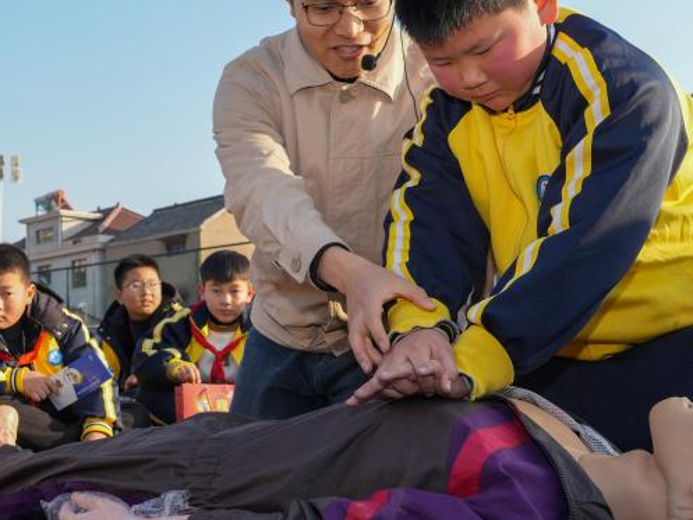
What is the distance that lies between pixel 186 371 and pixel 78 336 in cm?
144

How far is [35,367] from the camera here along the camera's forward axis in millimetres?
5651

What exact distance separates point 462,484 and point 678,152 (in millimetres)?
1024

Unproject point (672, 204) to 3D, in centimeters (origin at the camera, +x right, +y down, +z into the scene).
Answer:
(78, -13, 247)

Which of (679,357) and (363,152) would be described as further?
(363,152)

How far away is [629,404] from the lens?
263 cm

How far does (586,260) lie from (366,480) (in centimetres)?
68

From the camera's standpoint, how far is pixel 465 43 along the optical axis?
7.69 ft

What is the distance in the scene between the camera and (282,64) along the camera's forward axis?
10.7 feet

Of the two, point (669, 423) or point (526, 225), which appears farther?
point (526, 225)

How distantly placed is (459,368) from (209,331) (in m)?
5.64

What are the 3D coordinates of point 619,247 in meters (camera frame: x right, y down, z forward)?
(0.60, -0.03, 2.26)

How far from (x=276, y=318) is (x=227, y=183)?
1.50ft

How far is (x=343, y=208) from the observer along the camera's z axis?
3.18 metres

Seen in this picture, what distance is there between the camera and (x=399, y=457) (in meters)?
2.09

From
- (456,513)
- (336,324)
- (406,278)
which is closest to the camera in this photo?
(456,513)

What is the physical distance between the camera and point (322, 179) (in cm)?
318

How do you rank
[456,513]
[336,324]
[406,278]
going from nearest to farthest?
[456,513] → [406,278] → [336,324]

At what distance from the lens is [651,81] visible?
7.83ft

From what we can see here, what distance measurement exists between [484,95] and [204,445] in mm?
1093

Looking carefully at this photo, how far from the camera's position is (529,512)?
6.27 feet

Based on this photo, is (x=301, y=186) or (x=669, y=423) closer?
(x=669, y=423)

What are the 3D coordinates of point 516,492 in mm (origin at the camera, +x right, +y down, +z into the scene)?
(326, 449, 1926)
